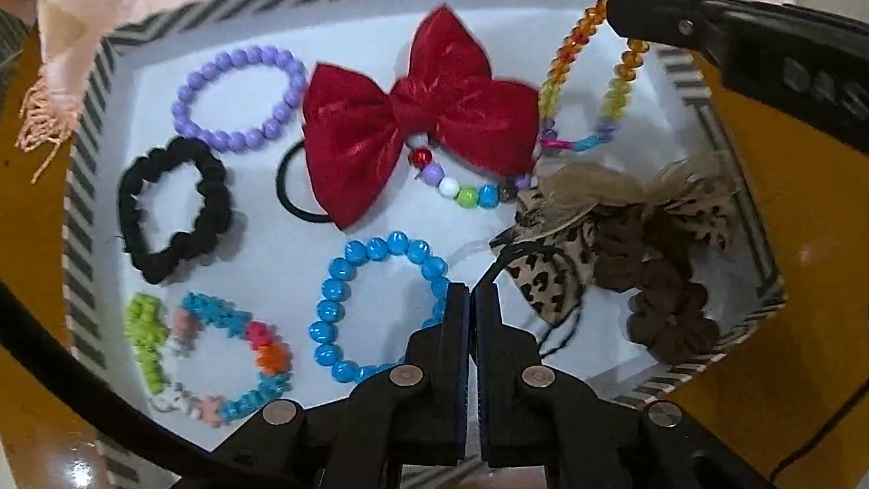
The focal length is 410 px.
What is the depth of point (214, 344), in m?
0.136
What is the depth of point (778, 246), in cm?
22.4
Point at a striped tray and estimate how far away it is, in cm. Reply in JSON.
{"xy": [355, 18], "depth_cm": 20.3}
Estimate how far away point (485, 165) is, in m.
0.172
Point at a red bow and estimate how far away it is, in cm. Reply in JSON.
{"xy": [449, 98], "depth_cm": 17.0}
